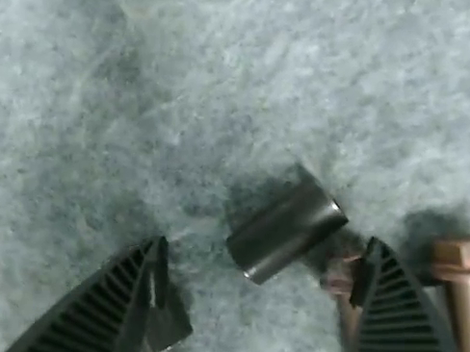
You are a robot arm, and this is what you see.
> Suppose another picture is butted against this photo's right edge. Is the copper hex-head bolt near (463, 263) nearer that shared border than the opposite edge?
A. yes
B. no
A
> To narrow the gap between the short dark metal sleeve near (302, 217) and the copper hex-head bolt near (463, 263) by nudging only the copper hex-head bolt near (463, 263), which side of the copper hex-head bolt near (463, 263) do you touch, left or right, in the camera's view?
A. right
B. left
A
